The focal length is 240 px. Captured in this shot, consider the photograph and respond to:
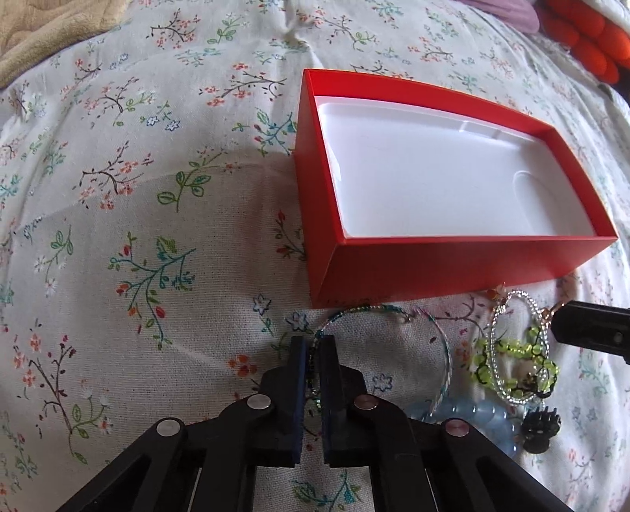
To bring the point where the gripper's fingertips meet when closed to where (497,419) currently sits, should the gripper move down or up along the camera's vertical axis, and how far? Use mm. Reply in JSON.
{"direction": "down", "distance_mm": 46}

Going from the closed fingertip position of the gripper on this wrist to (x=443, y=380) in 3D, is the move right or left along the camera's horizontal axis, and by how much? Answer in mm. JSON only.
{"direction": "right", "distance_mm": 61}

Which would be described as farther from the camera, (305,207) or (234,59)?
(234,59)

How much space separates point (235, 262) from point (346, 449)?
89 millimetres

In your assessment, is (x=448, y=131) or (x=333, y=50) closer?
(x=448, y=131)

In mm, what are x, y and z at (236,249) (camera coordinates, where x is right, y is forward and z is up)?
(-36, 125, 7)

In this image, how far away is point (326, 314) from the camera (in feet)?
0.401

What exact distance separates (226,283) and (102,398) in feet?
0.272

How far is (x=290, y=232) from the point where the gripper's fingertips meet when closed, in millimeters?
51

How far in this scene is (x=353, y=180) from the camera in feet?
0.356

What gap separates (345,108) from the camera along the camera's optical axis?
120mm

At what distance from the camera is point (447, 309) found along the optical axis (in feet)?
0.424

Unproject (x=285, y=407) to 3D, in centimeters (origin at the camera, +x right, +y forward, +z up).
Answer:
(-0.9, 7.5, -4.1)

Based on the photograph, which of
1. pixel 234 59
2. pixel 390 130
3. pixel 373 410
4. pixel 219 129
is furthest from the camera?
pixel 234 59

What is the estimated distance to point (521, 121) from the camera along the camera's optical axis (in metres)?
0.133

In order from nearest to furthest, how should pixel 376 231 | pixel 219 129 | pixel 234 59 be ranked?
pixel 376 231 → pixel 219 129 → pixel 234 59

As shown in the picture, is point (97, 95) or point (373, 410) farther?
point (97, 95)

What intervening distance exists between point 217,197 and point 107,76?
22.3cm

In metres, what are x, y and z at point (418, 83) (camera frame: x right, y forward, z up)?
(0.052, 0.117, 0.092)

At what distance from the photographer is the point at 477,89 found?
22.4 centimetres

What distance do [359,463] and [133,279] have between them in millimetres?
119

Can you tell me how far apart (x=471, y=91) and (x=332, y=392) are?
0.978ft

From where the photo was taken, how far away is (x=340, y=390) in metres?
0.083

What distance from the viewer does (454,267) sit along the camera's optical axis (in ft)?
0.322

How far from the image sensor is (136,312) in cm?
10.9

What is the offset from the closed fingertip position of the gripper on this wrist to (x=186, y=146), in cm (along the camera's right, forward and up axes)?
(-7.5, 1.3, 10.3)

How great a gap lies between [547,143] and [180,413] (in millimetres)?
273
